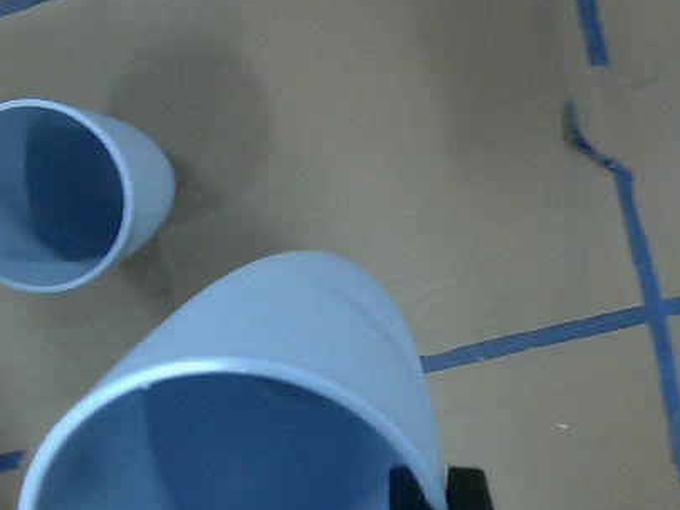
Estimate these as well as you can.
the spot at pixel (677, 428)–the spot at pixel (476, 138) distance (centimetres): 19
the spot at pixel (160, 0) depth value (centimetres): 40
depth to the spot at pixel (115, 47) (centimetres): 41
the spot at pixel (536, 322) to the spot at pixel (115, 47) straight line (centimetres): 27
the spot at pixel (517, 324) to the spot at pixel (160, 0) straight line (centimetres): 25
